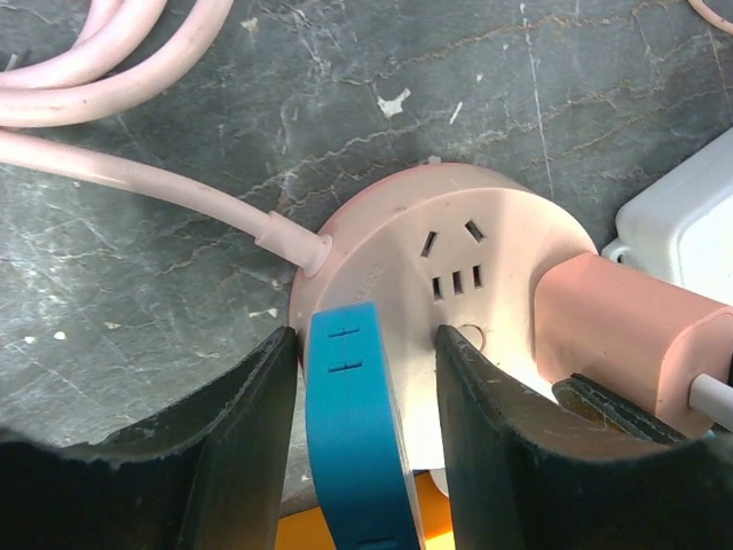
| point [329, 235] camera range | 0.145 m. |
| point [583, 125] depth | 0.181 m. |
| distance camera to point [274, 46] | 0.133 m. |
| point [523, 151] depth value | 0.175 m. |
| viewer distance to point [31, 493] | 0.037 m. |
